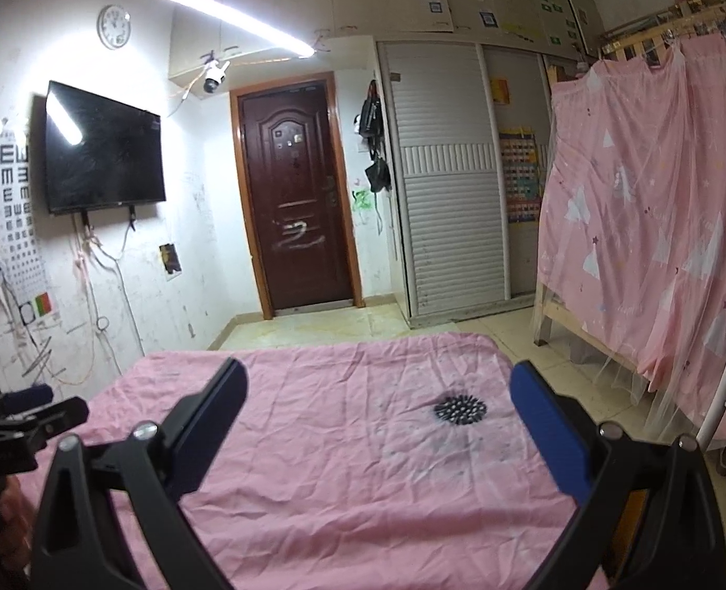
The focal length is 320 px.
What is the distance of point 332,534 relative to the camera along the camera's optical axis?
0.561 feet

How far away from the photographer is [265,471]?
242 mm

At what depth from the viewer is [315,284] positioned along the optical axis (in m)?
2.793

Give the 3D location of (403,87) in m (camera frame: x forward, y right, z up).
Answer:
(1.746, 0.246, 1.325)

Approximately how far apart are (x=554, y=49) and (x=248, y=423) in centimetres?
290.8

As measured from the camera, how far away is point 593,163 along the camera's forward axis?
109.0 cm

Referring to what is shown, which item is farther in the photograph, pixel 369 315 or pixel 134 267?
pixel 369 315

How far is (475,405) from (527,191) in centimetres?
221.4

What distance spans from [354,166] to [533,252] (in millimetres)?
1559

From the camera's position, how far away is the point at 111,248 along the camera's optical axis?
1.171 meters

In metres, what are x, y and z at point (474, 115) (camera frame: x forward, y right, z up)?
(1.813, 0.740, 1.197)

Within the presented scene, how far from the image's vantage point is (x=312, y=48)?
1.536m

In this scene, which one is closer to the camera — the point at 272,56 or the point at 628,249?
the point at 628,249

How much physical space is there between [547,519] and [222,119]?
2.963 m

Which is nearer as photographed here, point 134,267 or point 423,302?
point 134,267

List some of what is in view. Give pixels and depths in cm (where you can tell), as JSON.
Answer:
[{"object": "white eye chart", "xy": [16, 219]}, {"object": "dark brown door", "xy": [297, 199], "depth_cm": 260.2}, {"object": "black wall-mounted television", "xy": [104, 149]}]

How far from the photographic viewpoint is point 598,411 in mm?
1047

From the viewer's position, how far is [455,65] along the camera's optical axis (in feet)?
5.577
